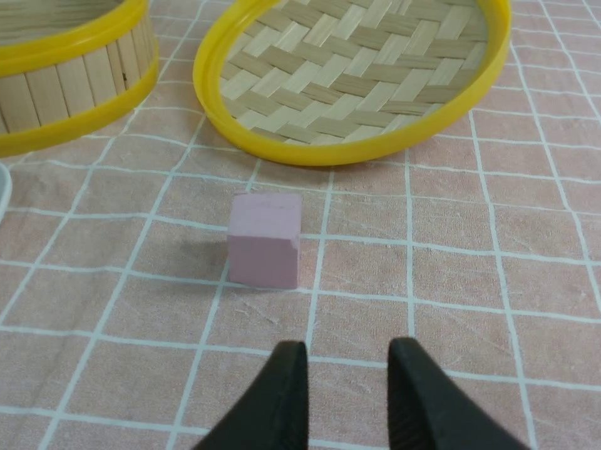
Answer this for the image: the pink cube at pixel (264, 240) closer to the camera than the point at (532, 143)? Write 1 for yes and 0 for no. 1
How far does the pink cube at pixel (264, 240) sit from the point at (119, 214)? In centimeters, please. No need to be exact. 10 cm
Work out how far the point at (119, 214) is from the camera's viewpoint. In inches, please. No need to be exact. 13 in
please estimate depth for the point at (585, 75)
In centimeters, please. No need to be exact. 47 cm
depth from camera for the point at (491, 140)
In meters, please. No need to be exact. 0.39 m
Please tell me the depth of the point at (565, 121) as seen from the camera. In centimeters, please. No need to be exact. 41 cm
